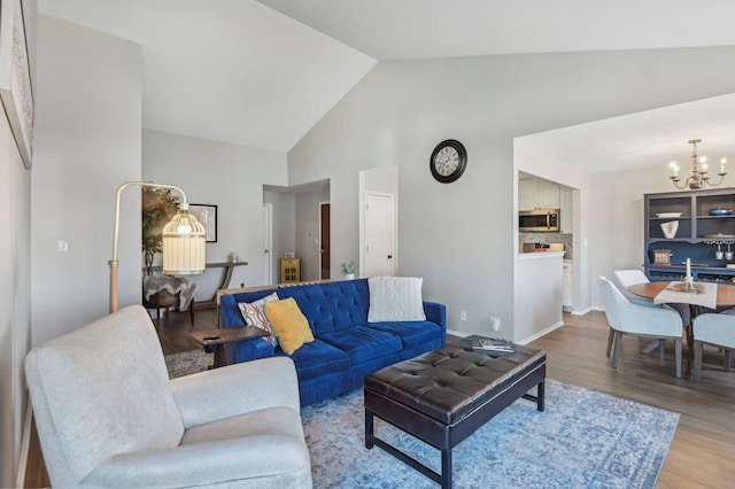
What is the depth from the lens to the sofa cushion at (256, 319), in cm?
262.3
